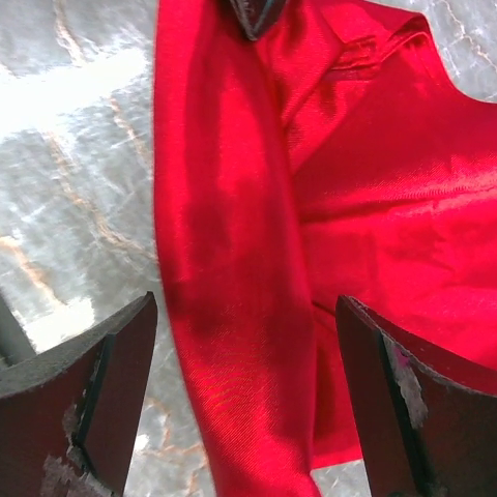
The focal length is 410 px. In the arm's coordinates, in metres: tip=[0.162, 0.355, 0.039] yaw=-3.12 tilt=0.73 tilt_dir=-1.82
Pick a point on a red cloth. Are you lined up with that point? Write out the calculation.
Red cloth: at (327, 166)
Spot straight below the gripper: (237, 295)
Gap right in the picture ≈ 0.043 m
Gap up in the picture ≈ 0.052 m
Picture right, in the arm's axes = (cos(yaw), sin(yaw)) = (cos(-3.12), sin(-3.12)) = (-1.000, -0.022)
Picture up, in the arm's axes = (-sin(yaw), cos(yaw)) = (0.022, -1.000)
Move = gap right × picture right + gap up × picture up = 0.043 × (-1.000, -0.022) + 0.052 × (0.022, -1.000) = (-0.042, -0.053) m
Goal = tip + move = (0.162, 0.355) + (-0.042, -0.053) = (0.120, 0.302) m
Distance to move = √((-0.042)² + (-0.053)²) = 0.068 m
Lined up (within 0.02 m)? 0.068 ≥ 0.02, so no
